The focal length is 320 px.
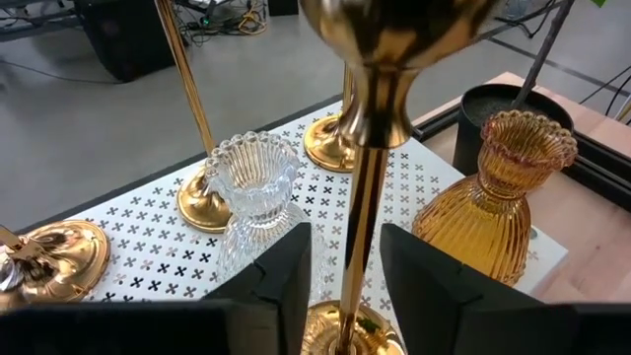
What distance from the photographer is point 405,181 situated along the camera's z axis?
9.56 inches

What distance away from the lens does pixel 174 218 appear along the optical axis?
0.220 m

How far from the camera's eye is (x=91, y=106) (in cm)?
201.7

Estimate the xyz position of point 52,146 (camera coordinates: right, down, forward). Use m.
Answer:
(-1.494, -0.192, 1.776)

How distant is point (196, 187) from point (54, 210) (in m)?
1.708

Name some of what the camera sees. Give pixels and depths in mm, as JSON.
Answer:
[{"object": "candle stick holders", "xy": [364, 187], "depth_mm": 75}, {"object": "white perforated shelf", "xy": [139, 232], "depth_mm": 212}]

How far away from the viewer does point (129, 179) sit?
161.3cm

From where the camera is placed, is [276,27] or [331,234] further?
[276,27]

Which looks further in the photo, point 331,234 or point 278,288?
point 331,234

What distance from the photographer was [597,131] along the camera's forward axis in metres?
0.494

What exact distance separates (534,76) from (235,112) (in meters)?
1.843

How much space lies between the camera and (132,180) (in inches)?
63.25

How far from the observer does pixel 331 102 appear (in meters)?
2.048

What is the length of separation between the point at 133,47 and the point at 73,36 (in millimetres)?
1020

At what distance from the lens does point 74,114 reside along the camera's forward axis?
1962 millimetres

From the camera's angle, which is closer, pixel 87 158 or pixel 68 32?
pixel 87 158

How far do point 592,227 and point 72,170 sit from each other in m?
2.067

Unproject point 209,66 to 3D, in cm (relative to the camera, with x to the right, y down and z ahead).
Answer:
(-80.6, -84.5, 235.7)
